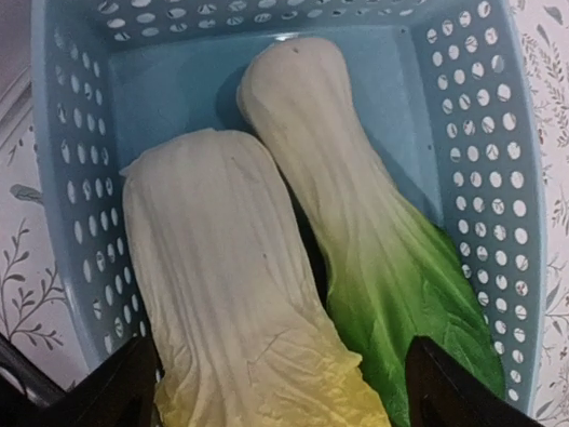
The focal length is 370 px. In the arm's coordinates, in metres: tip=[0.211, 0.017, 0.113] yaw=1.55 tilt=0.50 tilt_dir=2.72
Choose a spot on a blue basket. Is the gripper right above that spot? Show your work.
Blue basket: at (143, 52)
Spot straight below the gripper: (261, 315)
Offset right in the picture: about -0.056 m
Offset up in the picture: about 0.120 m
Picture right, in the arm's axes = (cos(yaw), sin(yaw)) = (cos(1.55), sin(1.55)) = (0.021, 1.000)
Picture up, in the arm's axes = (-sin(yaw), cos(yaw)) = (-1.000, 0.021)
Move = offset right * picture right + offset up * picture up = -0.056 * (0.021, 1.000) + 0.120 * (-1.000, 0.021) = (-0.121, -0.053) m
New position = tip + move = (0.211, 0.017) + (-0.121, -0.053) = (0.090, -0.036) m
Length of the move = sqrt((-0.121)^2 + (-0.053)^2) = 0.132 m
Lined up (within 0.02 m)? 0.132 >= 0.02, so no
